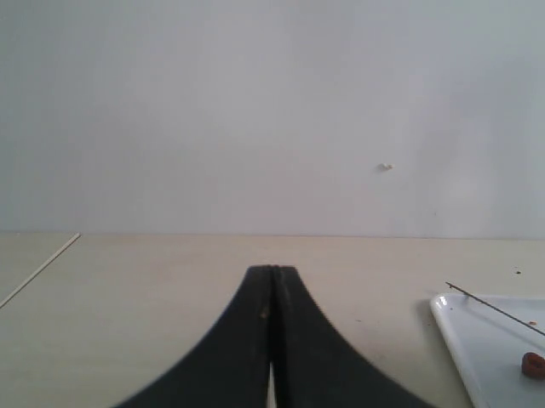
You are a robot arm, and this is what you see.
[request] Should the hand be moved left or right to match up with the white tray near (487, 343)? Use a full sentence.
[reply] To bring the tool in line with the white tray, nudge it right.
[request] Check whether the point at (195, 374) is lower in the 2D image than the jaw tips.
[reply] Yes.
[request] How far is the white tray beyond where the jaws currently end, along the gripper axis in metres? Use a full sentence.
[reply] Depth-wise, along the approach, the white tray lies in front of the fingers by 0.265 m.
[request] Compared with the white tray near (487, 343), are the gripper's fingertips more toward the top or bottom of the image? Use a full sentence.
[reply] The gripper's fingertips are nearer the top of the image than the white tray near (487, 343).
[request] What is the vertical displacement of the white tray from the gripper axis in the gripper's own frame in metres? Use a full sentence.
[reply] From the hand camera's perspective, the white tray is offset from the gripper centerline by 0.248 m down.
